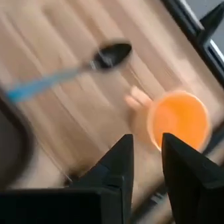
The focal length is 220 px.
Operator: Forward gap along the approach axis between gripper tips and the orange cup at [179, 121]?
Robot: 17.6 centimetres
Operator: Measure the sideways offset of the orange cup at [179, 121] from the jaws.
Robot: right 6.3 centimetres
